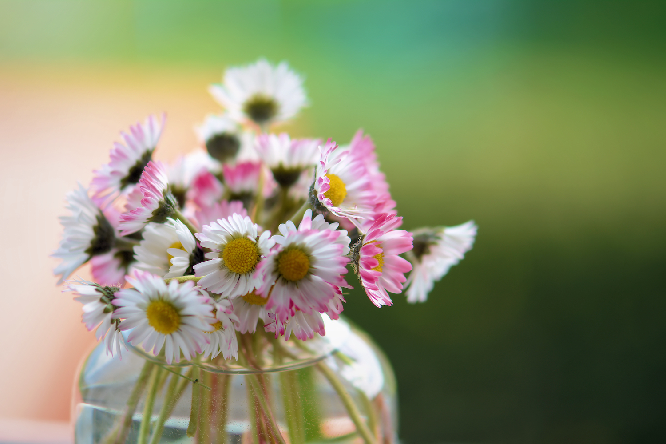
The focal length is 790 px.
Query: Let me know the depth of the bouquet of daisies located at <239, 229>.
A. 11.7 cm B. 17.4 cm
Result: B
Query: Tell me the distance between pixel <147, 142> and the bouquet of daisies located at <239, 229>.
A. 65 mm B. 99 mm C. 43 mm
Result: C
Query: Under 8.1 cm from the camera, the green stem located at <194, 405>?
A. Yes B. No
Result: B
